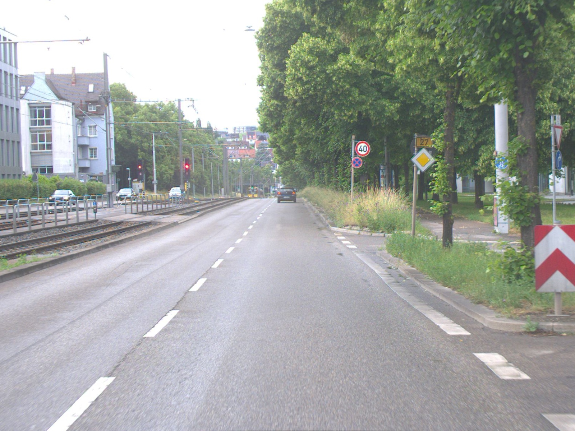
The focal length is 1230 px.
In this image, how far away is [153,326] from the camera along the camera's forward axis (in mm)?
13406

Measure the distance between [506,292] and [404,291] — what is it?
13.5ft

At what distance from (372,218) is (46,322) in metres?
29.9

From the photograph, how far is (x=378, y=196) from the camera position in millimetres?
46145

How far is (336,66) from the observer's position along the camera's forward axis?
165ft

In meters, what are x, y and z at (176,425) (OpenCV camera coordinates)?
(-0.71, 1.34, 7.88)

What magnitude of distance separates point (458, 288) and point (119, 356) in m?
8.06

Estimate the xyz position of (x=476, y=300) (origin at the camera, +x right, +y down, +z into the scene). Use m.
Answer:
(2.45, 1.10, 15.91)

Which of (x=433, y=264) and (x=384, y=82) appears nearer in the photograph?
(x=433, y=264)

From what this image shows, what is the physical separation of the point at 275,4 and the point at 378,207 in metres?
13.0

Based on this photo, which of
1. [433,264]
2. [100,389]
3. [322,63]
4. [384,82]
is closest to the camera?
[100,389]

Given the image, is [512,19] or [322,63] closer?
[512,19]

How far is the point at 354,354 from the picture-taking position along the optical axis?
36.9 feet

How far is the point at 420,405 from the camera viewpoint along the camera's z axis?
865 cm

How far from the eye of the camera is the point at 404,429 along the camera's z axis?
307 inches

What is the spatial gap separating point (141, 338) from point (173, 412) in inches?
156

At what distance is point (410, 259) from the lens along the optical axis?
2465cm

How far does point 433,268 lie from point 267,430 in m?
14.4

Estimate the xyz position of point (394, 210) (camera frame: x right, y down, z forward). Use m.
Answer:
(3.59, -0.17, 41.20)

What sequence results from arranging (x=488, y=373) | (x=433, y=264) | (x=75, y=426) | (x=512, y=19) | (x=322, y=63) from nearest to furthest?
(x=75, y=426), (x=488, y=373), (x=512, y=19), (x=433, y=264), (x=322, y=63)

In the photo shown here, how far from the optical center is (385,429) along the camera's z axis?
25.6 ft

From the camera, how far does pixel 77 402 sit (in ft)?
28.3
